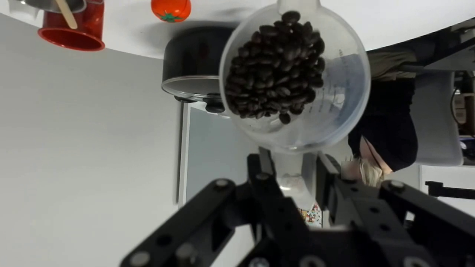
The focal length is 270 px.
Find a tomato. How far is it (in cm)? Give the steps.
Pixel: (177, 12)
Edges: (152, 11), (190, 11)
Span in pixels = 190 - 152 = 38 px
Actual span ≈ 5.6 cm
Depth = focal length · actual span / span in pixels = 270 · 5.6 / 38 = 39.8 cm
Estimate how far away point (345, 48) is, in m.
0.155
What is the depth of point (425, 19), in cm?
47.4
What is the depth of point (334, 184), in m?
0.130
